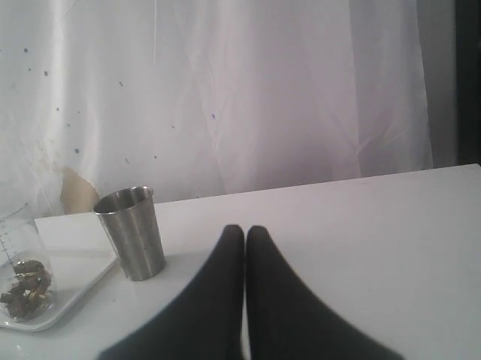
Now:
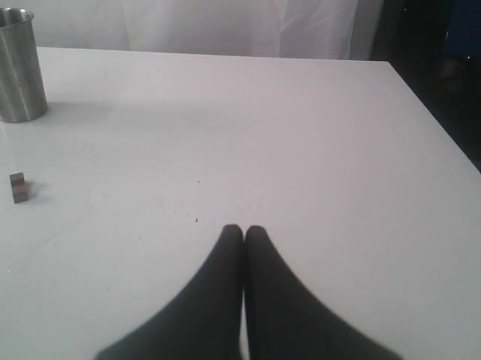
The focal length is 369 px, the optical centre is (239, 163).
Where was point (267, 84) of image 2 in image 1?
[354, 208]
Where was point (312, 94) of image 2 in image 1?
[402, 213]
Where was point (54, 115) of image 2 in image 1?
[170, 268]
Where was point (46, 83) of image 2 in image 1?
[162, 237]
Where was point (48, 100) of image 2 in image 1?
[165, 255]
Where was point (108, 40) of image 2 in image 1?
[206, 187]
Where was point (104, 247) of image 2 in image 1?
out of view
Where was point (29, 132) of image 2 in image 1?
[152, 287]
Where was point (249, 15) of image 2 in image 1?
[324, 146]
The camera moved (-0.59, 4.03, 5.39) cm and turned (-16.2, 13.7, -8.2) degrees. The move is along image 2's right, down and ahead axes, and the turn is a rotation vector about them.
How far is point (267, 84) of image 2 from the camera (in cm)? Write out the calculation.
Match in image 1: (354, 208)
Lens distortion: small
Corrected for the turn = (354, 208) rotated by (16.2, -13.7, 8.2) degrees = (262, 112)
Shift in y = 112 - 84 = 28 px
Pixels from centre = 112 - 163 = -51 px
Depth = (focal length * move down - pixels from centre * move ahead) / shift = (369 * 4.03 - (-51) * 5.39) / 28 = (1487.07 - (-274.89)) / 28 = 1761.96 / 28 = 62.9 cm
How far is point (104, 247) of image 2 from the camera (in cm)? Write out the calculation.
Match in image 1: out of view, so can't triangulate
Estimated depth: about 32.8 cm
